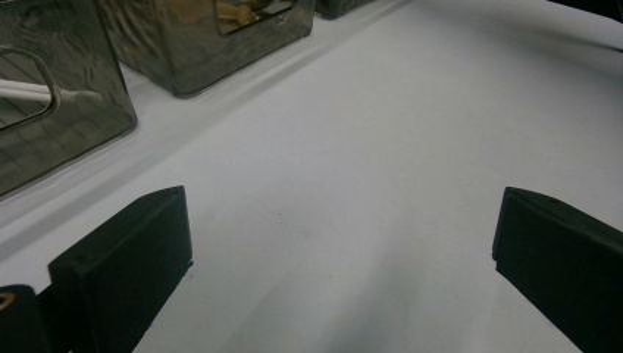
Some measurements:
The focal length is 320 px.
1. Need to know the nearer one: the spot at (507, 86) or the spot at (512, 175).
the spot at (512, 175)
2. What's the camera depth reading for the spot at (564, 253)?
approximately 2.6 inches
3. Find the distance between the spot at (297, 224) and the camera.
approximately 6.2 inches
4. the depth at the spot at (218, 71)?
approximately 8.6 inches
